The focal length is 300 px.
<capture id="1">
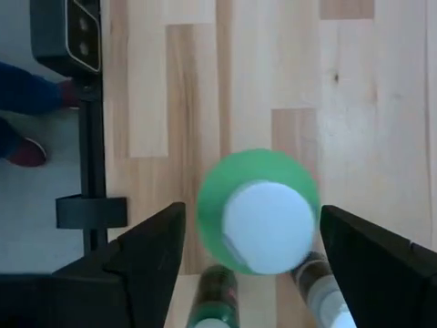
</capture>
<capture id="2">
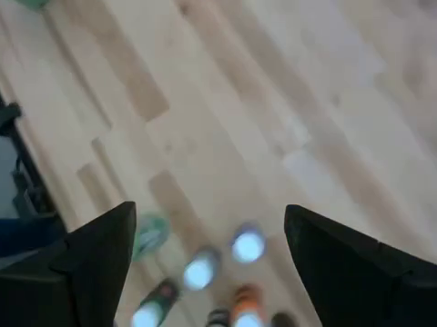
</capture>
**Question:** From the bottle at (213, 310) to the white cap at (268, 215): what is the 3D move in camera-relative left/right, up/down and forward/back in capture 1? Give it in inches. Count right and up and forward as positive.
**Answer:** [+0.8, +2.9, -3.7]

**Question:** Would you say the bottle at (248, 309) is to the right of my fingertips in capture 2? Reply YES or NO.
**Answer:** YES.

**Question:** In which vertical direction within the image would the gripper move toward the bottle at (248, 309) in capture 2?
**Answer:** down

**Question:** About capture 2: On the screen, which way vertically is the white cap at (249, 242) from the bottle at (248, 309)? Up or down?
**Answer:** up

